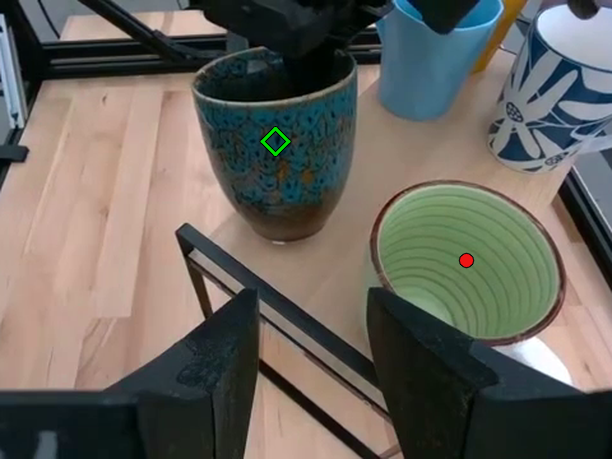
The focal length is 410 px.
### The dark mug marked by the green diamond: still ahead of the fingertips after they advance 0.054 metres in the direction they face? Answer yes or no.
Yes

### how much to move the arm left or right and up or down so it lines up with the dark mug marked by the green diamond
0.012 metres to the left, 0.025 metres up

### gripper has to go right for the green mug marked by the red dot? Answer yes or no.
Yes

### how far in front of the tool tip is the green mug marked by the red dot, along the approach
0.116 metres

